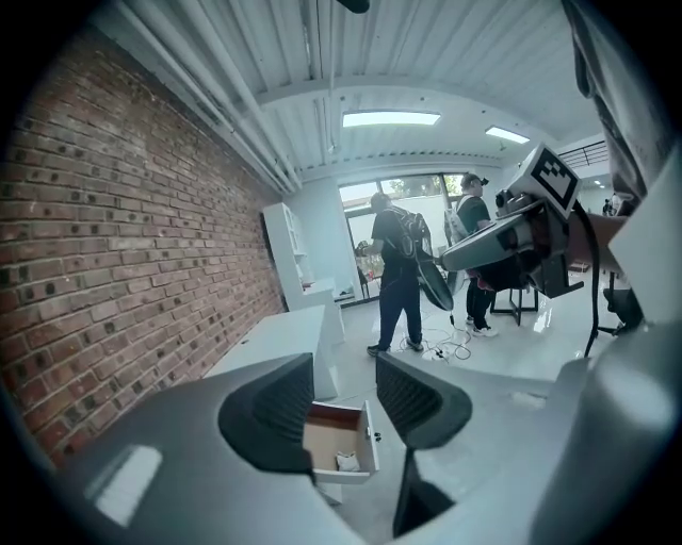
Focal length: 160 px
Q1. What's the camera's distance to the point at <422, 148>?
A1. About 2.6 metres

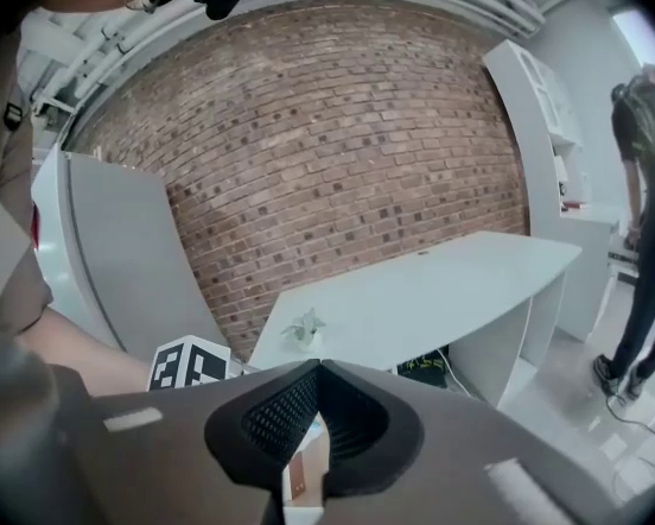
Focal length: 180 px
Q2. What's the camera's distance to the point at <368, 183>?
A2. About 0.8 metres

